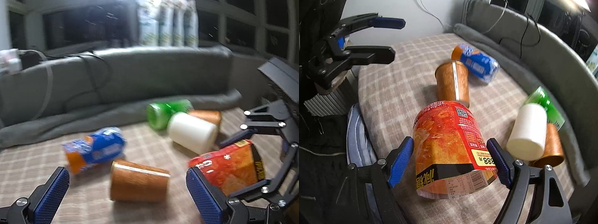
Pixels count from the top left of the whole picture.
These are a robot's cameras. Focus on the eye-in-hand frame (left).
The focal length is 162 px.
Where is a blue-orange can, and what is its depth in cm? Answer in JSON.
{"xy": [94, 149], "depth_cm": 29.8}
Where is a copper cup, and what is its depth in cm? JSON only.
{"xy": [139, 180], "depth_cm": 22.3}
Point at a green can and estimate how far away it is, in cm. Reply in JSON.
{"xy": [168, 112], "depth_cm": 40.4}
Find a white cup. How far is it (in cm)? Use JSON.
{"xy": [194, 132], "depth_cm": 31.2}
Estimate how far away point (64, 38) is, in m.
1.011
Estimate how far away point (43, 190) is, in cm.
8.2
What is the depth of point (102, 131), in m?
0.327
